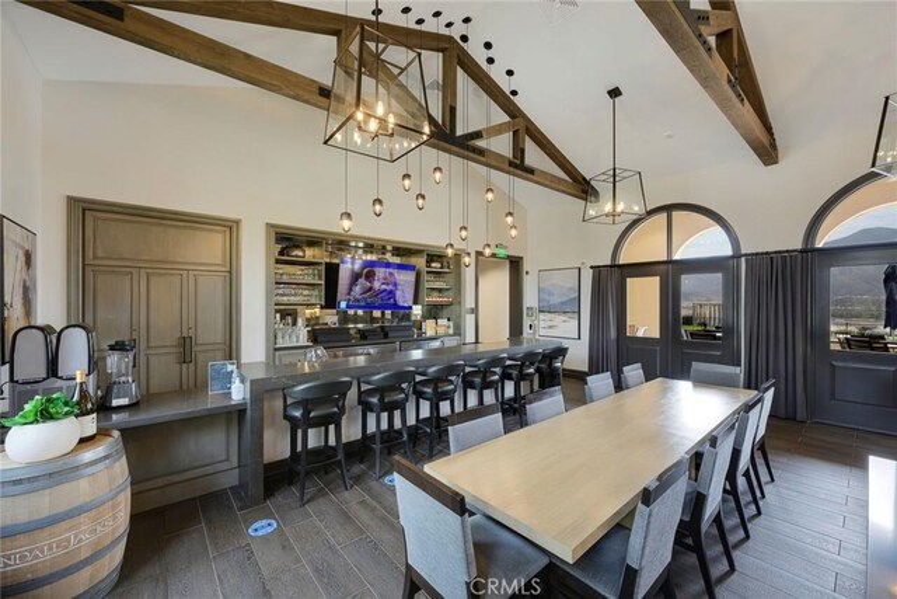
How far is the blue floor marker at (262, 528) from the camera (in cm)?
243.4
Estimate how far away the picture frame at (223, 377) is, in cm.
287.1
